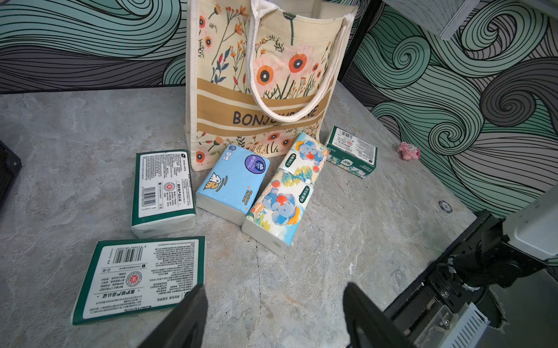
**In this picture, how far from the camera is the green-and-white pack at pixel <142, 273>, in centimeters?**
Looks like 25cm.

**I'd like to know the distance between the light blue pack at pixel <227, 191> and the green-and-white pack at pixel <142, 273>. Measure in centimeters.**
roughly 16cm

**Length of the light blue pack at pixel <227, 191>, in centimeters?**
around 14cm

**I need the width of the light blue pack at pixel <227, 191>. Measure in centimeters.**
It measures about 10cm.

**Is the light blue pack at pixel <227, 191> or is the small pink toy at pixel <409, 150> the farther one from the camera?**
The small pink toy is deeper.

